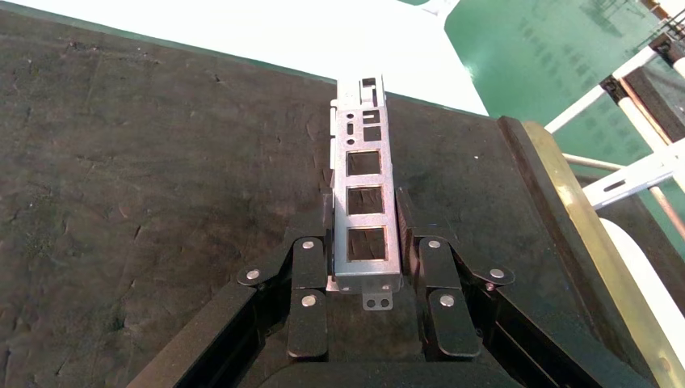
Which sits in front relative to the camera, point column 198, row 191 or point column 496, row 271?
Answer: Point column 496, row 271.
Which sits in front relative to the camera, point column 297, row 243 or point column 443, row 135?
Answer: Point column 297, row 243.
Which sits in front relative to the camera, point column 209, row 120 or point column 409, row 182?
Answer: Point column 209, row 120.
